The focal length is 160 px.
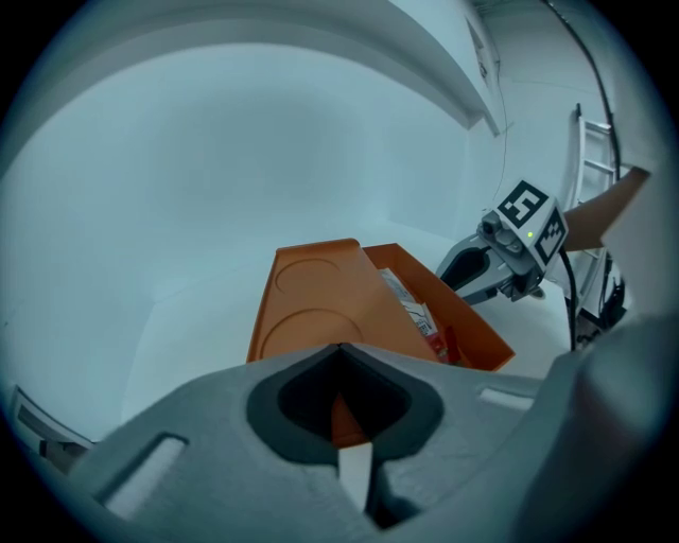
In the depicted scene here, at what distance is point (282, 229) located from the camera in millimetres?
404

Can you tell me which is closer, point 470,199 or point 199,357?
point 199,357

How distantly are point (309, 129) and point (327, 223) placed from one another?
25.8 centimetres

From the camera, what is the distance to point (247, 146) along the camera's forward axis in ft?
0.873

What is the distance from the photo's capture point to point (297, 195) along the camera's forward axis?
38.3 cm

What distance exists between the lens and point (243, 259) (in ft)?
1.235

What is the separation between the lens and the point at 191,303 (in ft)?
0.917

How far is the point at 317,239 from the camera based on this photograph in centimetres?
47.7

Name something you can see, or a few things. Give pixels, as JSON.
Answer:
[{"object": "drawer", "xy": [447, 318]}]

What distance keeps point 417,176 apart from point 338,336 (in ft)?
2.426

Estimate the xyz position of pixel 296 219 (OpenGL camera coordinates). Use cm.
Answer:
(-11.6, 13.8, -41.1)

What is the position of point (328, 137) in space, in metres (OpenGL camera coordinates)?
(-0.029, 0.347, -0.346)

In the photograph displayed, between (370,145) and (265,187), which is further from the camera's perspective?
(370,145)

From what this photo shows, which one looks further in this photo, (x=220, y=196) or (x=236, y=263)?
(x=236, y=263)

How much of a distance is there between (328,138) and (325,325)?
44.7 centimetres

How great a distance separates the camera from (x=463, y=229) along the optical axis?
1.186 metres

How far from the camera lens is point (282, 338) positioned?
0.127 meters

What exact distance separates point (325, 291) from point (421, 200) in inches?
29.53
